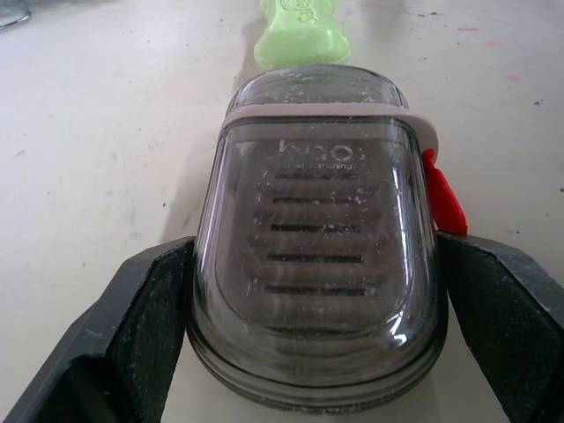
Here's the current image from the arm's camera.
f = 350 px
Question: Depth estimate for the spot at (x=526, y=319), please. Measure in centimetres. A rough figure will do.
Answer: approximately 6 cm

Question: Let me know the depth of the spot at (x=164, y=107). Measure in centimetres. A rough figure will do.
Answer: approximately 18 cm

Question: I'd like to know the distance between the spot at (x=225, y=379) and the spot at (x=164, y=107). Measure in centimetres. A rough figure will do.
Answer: approximately 15 cm

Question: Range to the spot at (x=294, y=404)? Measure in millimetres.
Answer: approximately 75 mm

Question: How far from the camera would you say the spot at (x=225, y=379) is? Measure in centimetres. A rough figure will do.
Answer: approximately 8 cm

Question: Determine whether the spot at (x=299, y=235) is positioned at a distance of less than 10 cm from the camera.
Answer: yep

